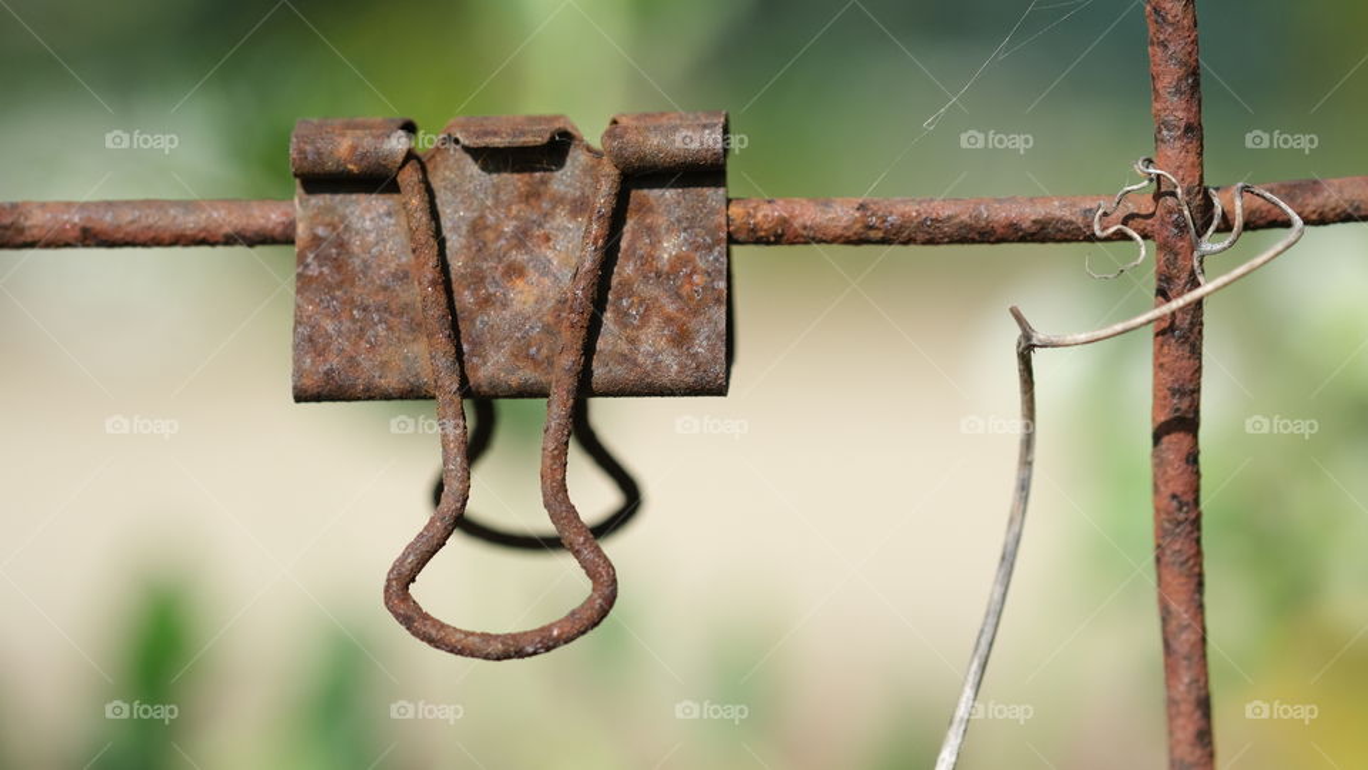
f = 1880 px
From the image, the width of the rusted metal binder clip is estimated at 23 millimeters.
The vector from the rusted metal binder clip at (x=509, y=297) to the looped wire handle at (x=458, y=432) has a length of 8 millimeters.
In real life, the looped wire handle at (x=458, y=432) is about 25 millimeters long.
